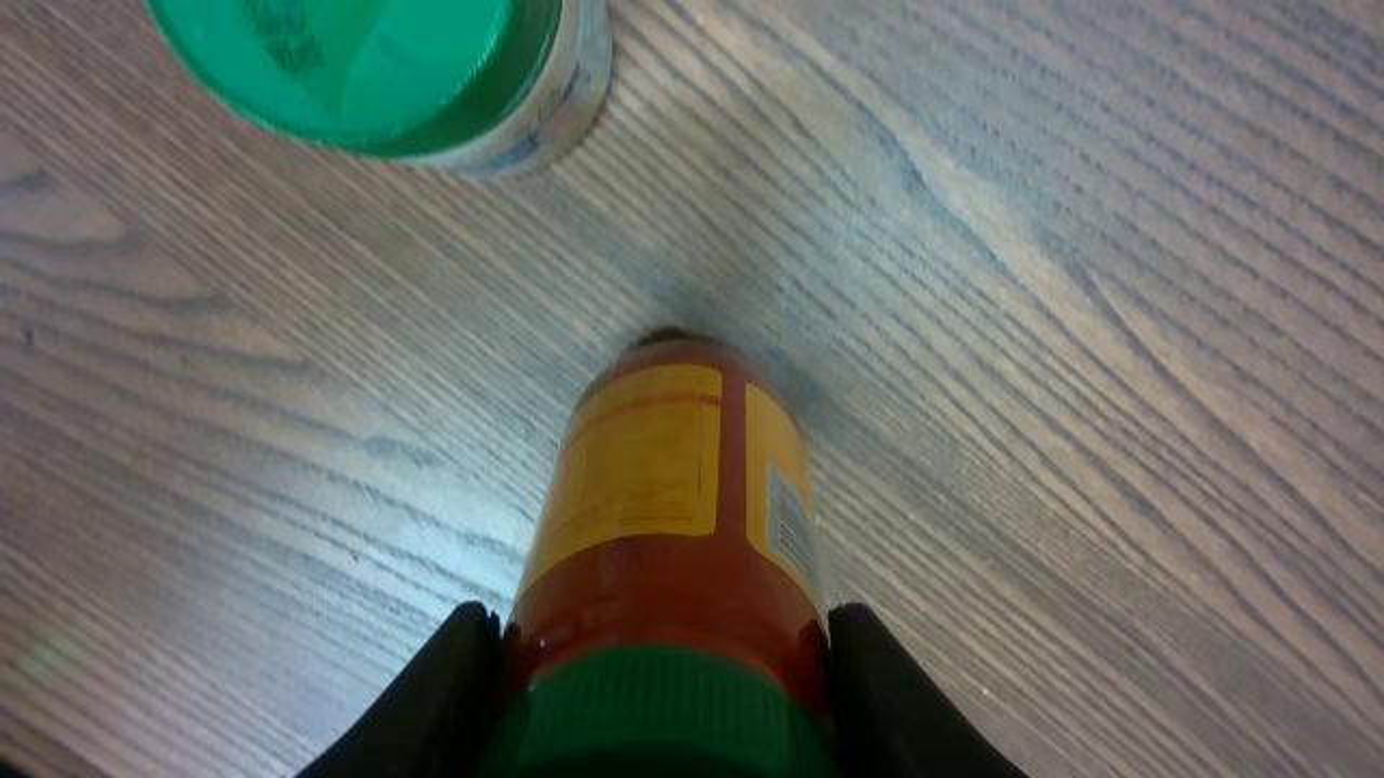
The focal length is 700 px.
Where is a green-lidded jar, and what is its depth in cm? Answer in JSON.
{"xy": [455, 85], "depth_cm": 11.6}
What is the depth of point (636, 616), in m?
0.08
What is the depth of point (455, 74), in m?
0.12
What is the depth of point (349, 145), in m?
0.12
